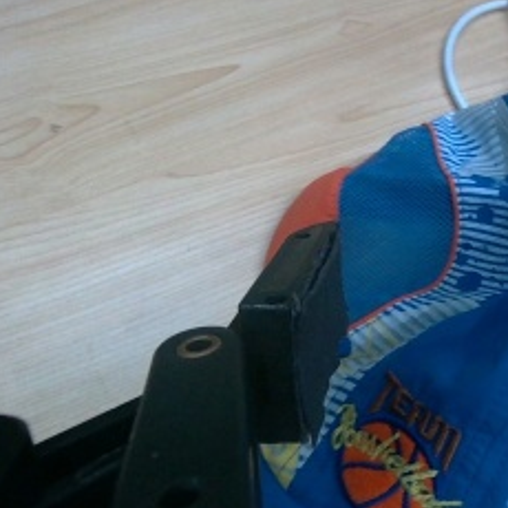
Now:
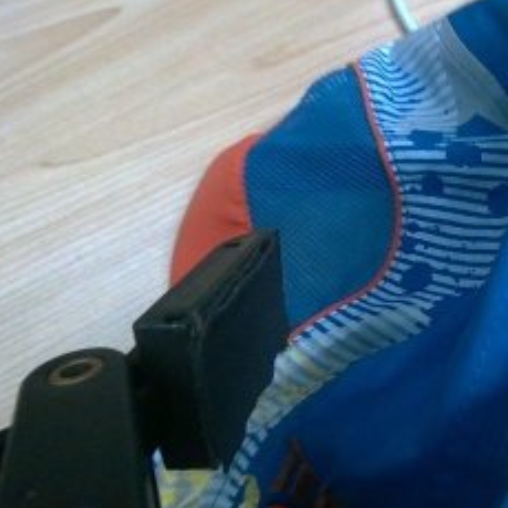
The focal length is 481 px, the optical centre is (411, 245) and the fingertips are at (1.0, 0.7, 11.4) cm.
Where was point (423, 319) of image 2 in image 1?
[478, 307]
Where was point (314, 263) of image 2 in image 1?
[389, 267]
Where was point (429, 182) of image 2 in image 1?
[483, 212]
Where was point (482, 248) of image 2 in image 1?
out of view
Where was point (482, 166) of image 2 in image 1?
out of view
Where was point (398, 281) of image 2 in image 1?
[454, 284]
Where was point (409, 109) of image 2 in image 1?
[467, 160]
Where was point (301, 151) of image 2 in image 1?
[387, 181]
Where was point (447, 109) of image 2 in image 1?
[496, 162]
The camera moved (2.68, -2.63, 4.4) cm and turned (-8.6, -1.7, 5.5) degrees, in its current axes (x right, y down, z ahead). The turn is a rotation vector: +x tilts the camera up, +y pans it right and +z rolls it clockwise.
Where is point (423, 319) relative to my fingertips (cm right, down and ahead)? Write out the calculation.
In image 1: (478, 307)
Lens distortion: small
Without the rotation = (478, 307) rotated by (8.6, 1.7, -5.5) degrees = (494, 227)
Shift in y = 227 - 319 = -92 px
Pixels from centre = 227 - 245 = -18 px
Depth = (focal length * move down - pixels from centre * move ahead) / shift = (481 * (-2.63) - (-18) * 4.4) / (-92) = (-1265.03 - (-79.2)) / (-92) = -1185.83 / (-92) = 12.9 cm
Right of the camera = (x - centre x) * depth / focal length = (423 - 411) * 12.9 / 481 = 0.3 cm
Down from the camera = (y - centre y) * depth / focal length = (319 - 245) * 12.9 / 481 = 2.0 cm
From the fingertips = (right, down, depth) - fingertips = (0.3, 2.0, 12.9) - (1.0, 0.7, 11.4) = (-0.7, 1.3, 1.5) cm
Would closing now pinch that exact spot? maybe
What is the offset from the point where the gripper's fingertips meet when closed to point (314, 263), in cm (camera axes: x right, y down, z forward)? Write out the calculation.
In image 1: (389, 267)
Lens distortion: small
Without the rotation = (389, 267) rotated by (8.6, 1.7, -5.5) degrees = (402, 196)
Shift in x = 402 - 314 = 88 px
Pixels from centre = 402 - 411 = -9 px
Depth = (focal length * move right - pixels from centre * move ahead) / shift = (481 * 2.68 - (-9) * 4.4) / 88 = (1289.08 - (-39.6)) / 88 = 1328.68 / 88 = 15.1 cm
Right of the camera = (x - centre x) * depth / focal length = (314 - 411) * 15.1 / 481 = -3.0 cm
Down from the camera = (y - centre y) * depth / focal length = (263 - 245) * 15.1 / 481 = 0.6 cm
From the fingertips = (right, down, depth) - fingertips = (-3.0, 0.6, 15.1) - (1.0, 0.7, 11.4) = (-4.0, -0.1, 3.7) cm
Would closing now pinch that exact spot? no
